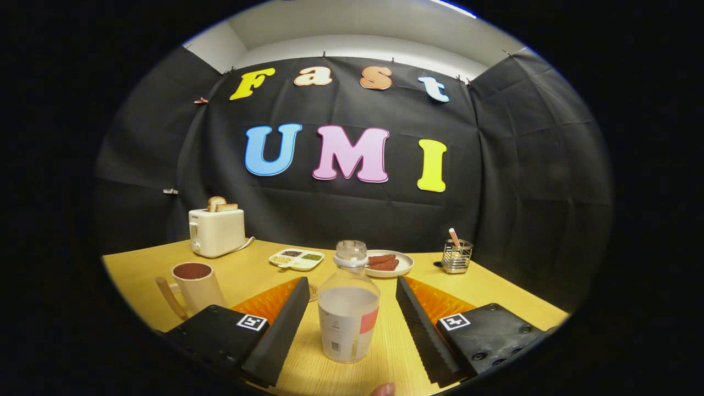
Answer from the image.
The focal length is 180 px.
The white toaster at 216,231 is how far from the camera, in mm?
444 millimetres
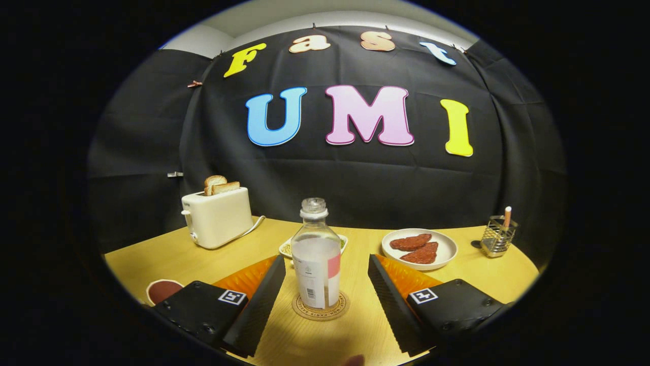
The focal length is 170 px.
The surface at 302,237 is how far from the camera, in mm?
155 millimetres
